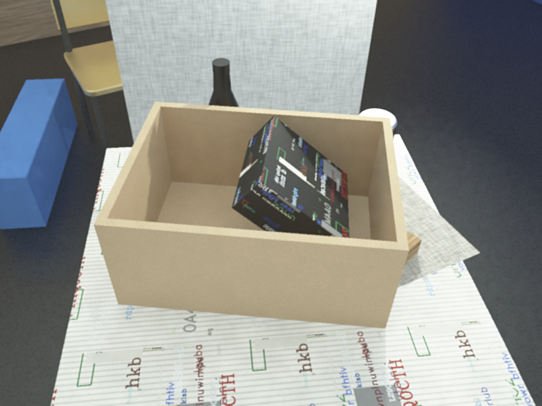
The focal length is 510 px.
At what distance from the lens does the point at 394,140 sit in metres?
1.094

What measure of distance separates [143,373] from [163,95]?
2.806 ft

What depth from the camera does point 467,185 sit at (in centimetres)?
237.2

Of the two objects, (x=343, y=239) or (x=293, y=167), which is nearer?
(x=343, y=239)

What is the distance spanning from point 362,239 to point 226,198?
1.194 ft

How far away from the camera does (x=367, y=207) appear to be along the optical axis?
0.932m

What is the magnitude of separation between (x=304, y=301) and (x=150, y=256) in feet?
0.733

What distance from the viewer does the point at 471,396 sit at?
2.197ft

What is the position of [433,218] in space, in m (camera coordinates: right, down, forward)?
(0.294, 0.027, 0.918)

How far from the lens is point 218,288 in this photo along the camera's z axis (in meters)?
0.718

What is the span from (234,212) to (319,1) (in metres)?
0.622

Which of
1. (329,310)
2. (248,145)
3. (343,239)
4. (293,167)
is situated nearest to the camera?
(343,239)

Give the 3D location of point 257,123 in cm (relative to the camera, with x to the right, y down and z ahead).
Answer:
(-2.4, -13.6, 86.7)

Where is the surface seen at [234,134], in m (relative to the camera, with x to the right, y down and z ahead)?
(-0.064, -0.119, 0.888)

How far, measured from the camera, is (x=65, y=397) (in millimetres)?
659

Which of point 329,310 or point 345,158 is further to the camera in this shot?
point 345,158

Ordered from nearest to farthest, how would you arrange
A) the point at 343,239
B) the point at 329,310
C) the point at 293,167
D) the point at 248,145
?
1. the point at 343,239
2. the point at 329,310
3. the point at 293,167
4. the point at 248,145

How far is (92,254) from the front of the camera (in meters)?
0.841

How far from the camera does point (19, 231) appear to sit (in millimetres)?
2099

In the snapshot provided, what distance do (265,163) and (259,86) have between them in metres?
0.688

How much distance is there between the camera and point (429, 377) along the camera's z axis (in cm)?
68.9

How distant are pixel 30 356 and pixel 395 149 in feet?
4.497
